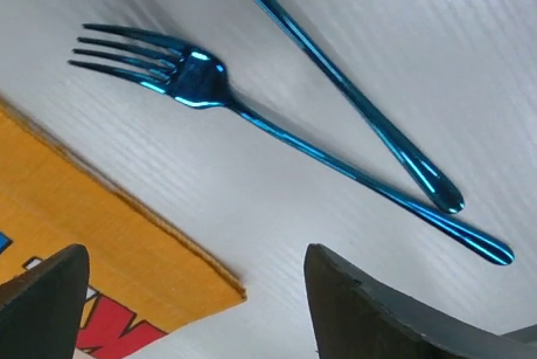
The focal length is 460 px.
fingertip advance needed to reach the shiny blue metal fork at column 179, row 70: 0.066 m
